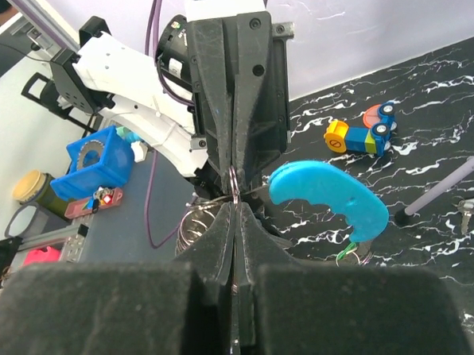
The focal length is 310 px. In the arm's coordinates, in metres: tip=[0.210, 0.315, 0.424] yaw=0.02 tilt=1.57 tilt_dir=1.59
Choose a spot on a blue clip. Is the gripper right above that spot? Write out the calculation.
Blue clip: at (316, 182)
Spot straight below the gripper: (364, 352)
Offset right in the picture ≈ 0.039 m (as if seen from straight overhead; perspective puts the point's pixel left of the landing spot)
Offset up in the picture ≈ 0.005 m
Picture right, in the arm's axes = (cos(yaw), sin(yaw)) = (cos(0.02), sin(0.02)) = (1.000, 0.020)
Picture up, in the arm's axes = (-sin(yaw), cos(yaw)) = (-0.020, 1.000)
Move = offset right × picture right + offset up × picture up = 0.039 × (1.000, 0.020) + 0.005 × (-0.020, 1.000) = (0.039, 0.006) m
New position = tip + move = (0.210, 0.315) + (0.039, 0.006) = (0.249, 0.321) m
Length of the move = √(0.039² + 0.006²) = 0.039 m
Lined up (within 0.02 m)? 0.039 ≥ 0.02, so no
